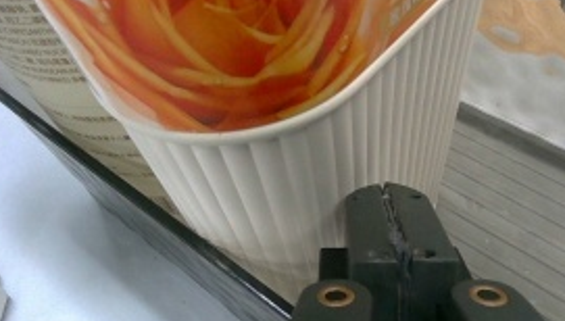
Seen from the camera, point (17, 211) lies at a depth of 22.5 centimeters.
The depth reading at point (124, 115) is 7.9 centimeters.
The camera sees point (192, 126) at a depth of 7.1 centimeters.
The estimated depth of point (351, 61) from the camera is 7.1 centimeters.
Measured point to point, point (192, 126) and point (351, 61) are 2.6 centimeters apart.
